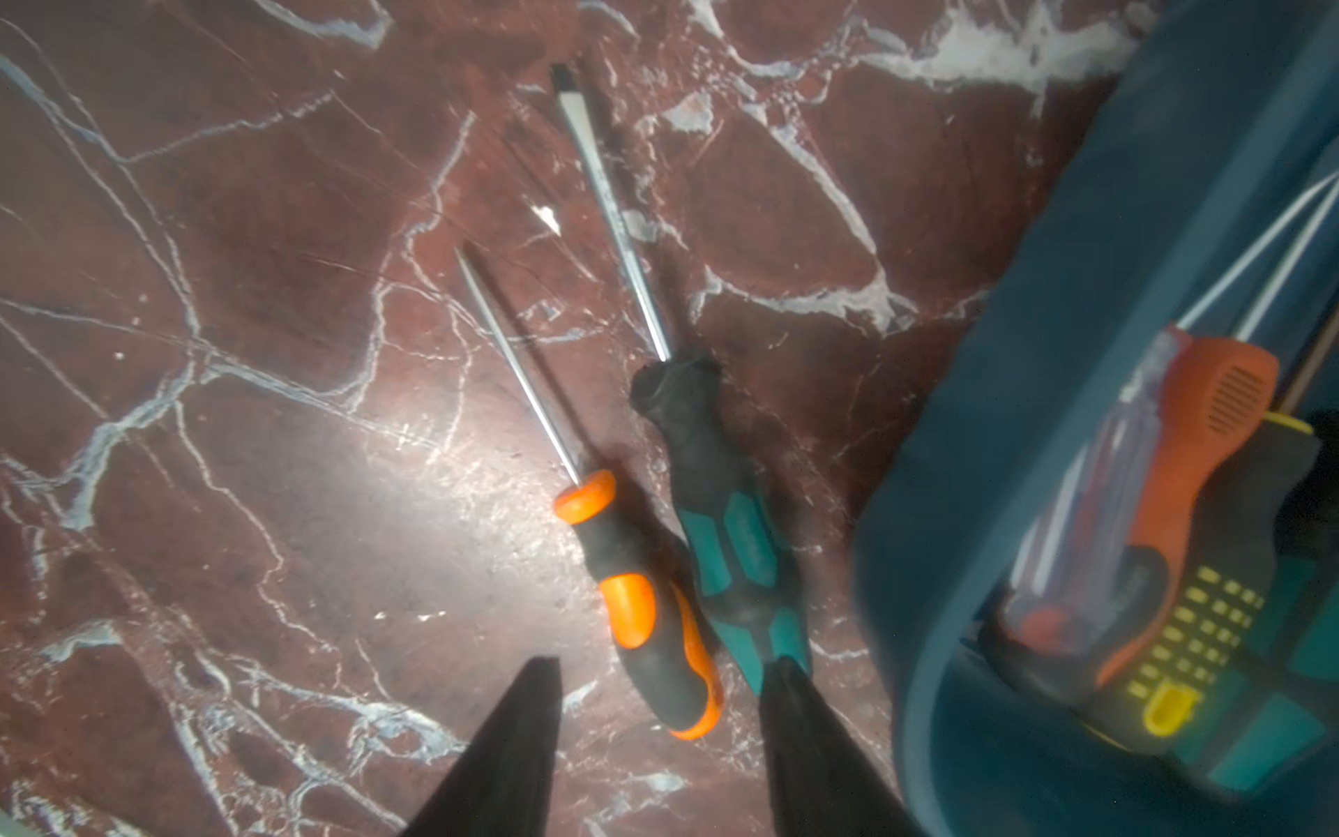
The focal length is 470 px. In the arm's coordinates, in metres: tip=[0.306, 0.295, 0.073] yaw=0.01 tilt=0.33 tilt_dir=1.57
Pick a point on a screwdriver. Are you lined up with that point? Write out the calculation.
Screwdriver: pixel (746, 573)
Going straight down, the gripper lands at: (661, 582)
Gap right in the image ≈ 0.023 m
Gap up in the image ≈ 0.008 m
Image right, in the arm's axes = (cos(yaw), sin(yaw)) = (cos(0.01), sin(0.01)) = (1.000, 0.010)
Image up, in the arm's axes = (-sin(yaw), cos(yaw)) = (-0.010, 1.000)
Move = gap right * image right + gap up * image up = 0.023 * (1.000, 0.010) + 0.008 * (-0.010, 1.000) = (0.023, 0.008) m
Target = tip + move = (0.306, 0.295) + (0.023, 0.008) = (0.329, 0.303) m
Distance to move = sqrt(0.023^2 + 0.008^2) = 0.024 m
Lined up (within 0.02 m)? 0.024 >= 0.02, so no
